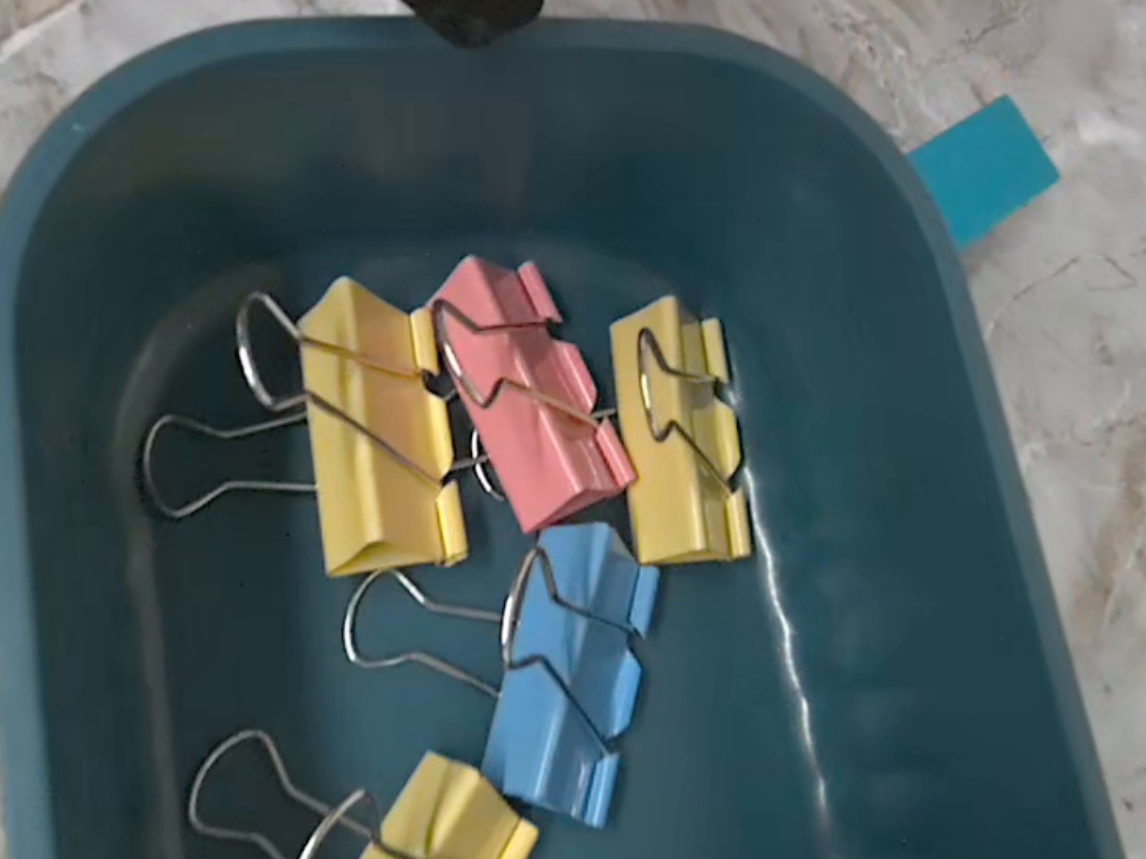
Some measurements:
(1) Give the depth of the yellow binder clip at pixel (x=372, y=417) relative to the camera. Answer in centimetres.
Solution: Roughly 20.0 cm
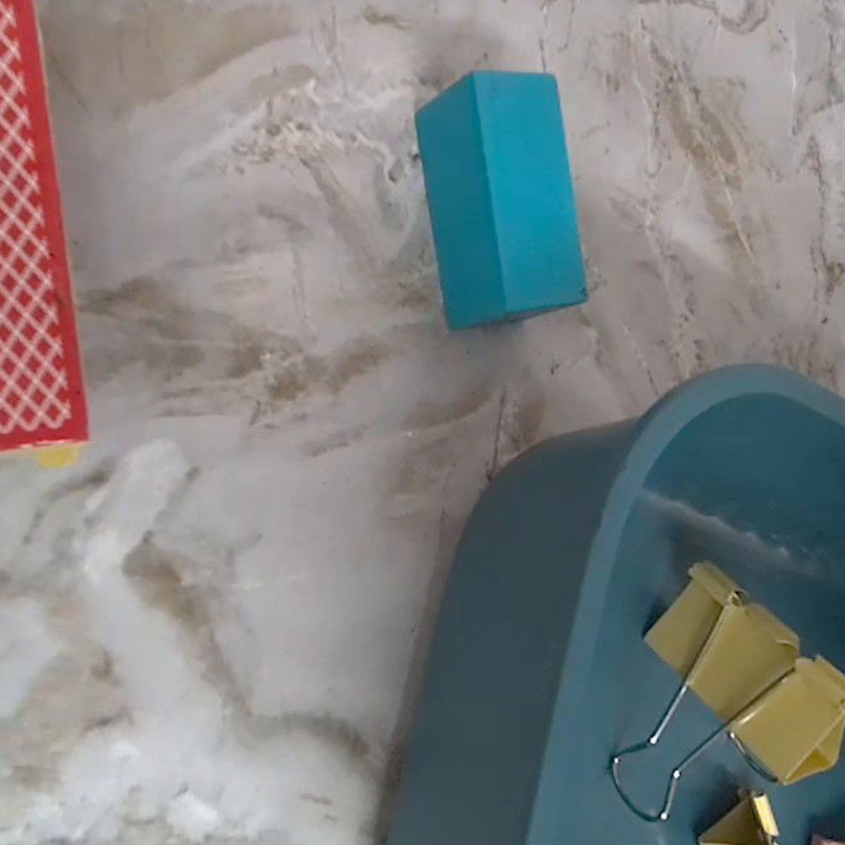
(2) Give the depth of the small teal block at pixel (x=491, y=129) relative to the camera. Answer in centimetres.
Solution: Roughly 19.1 cm
